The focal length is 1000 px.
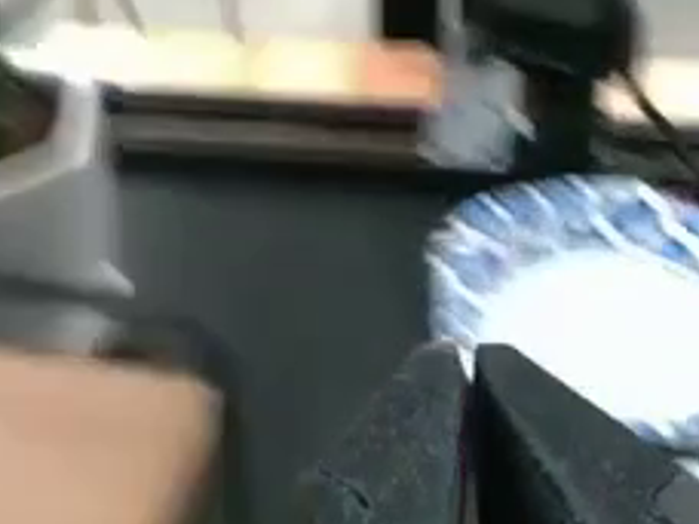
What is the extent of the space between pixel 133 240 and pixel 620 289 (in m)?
0.294

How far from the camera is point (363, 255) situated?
0.601 m

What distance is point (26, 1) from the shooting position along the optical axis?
9.183 ft

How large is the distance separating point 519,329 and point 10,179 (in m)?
0.267

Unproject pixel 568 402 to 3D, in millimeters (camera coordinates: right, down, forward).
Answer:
(20, 13, 89)

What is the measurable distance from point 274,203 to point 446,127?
12.6 centimetres

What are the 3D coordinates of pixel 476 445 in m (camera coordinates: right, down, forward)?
(0.011, 0.016, 0.090)

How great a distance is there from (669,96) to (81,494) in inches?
21.69

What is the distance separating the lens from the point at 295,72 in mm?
753

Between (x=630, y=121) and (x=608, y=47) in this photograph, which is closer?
(x=608, y=47)

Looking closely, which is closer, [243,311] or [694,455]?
[694,455]

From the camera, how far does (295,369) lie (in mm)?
534

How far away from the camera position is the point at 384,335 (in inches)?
21.63

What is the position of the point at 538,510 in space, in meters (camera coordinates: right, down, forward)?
(0.015, 0.019, 0.077)

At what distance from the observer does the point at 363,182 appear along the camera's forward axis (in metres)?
0.655

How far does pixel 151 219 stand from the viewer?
634mm

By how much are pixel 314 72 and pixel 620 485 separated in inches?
27.55

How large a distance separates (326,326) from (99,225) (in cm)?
13.9

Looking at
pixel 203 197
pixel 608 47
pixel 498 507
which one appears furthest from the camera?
pixel 203 197

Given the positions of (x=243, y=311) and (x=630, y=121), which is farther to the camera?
(x=630, y=121)

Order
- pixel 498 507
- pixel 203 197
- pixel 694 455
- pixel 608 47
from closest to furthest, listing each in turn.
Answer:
pixel 498 507, pixel 694 455, pixel 608 47, pixel 203 197

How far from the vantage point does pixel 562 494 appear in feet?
0.233

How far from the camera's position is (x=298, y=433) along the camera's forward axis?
1.647 ft
